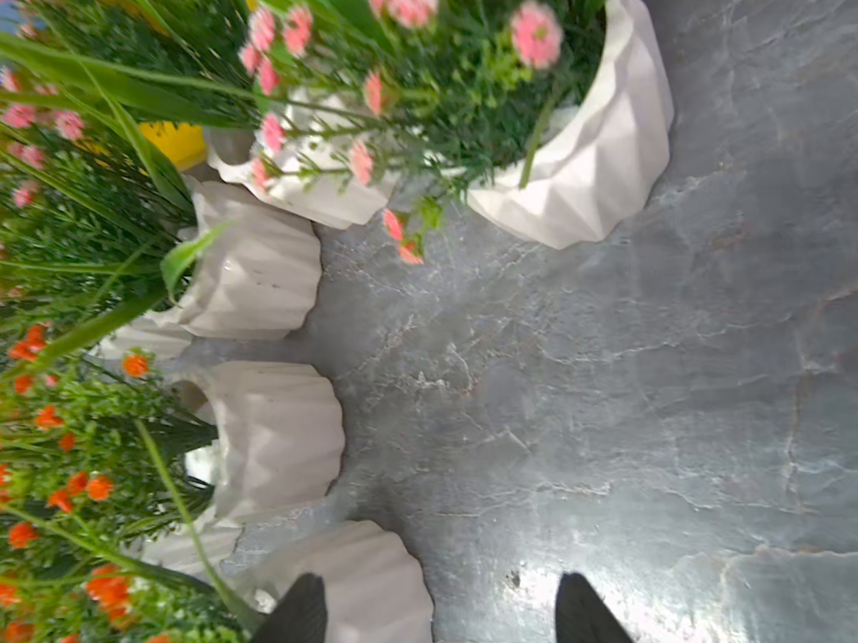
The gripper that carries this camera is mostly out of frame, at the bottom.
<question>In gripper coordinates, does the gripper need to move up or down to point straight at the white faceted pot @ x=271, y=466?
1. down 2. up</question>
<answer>1</answer>
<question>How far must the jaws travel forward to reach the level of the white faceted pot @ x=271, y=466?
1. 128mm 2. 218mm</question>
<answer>1</answer>
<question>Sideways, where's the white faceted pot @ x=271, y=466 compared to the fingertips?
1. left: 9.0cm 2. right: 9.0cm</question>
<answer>1</answer>
